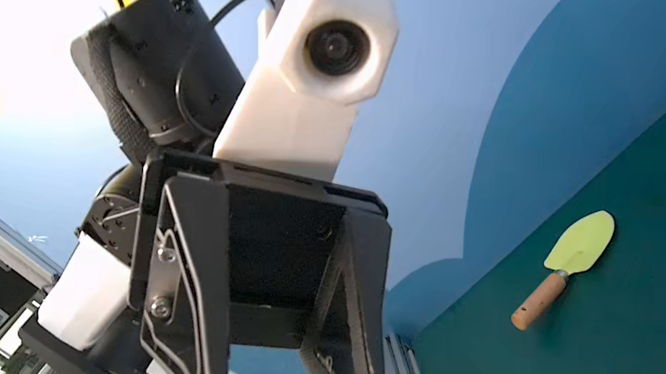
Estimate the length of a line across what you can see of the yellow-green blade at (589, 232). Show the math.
True span ~ 9.2 cm
Edges: (562, 270), (605, 211)
Span in pixels = sqrt((605 - 562)**2 + (270 - 211)**2) = 73 px
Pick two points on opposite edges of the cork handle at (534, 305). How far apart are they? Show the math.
True span ~ 9.4 cm
Edges: (515, 326), (566, 273)
Span in pixels = sqrt((566 - 515)**2 + (326 - 273)**2) = 74 px
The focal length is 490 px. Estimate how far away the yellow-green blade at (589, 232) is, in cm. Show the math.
Depth = focal length * true span / span in pixels = 490 * 9.2 / 73 = 61.8 cm
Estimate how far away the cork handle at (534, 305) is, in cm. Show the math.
Depth = focal length * true span / span in pixels = 490 * 9.4 / 74 = 62.2 cm
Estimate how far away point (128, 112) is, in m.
0.264
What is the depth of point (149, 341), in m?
0.168
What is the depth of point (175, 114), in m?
0.251
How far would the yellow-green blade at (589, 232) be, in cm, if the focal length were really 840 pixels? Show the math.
Depth = focal length * true span / span in pixels = 840 * 9.2 / 73 = 105.9 cm
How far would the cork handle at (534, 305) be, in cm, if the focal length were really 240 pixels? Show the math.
Depth = focal length * true span / span in pixels = 240 * 9.4 / 74 = 30.5 cm
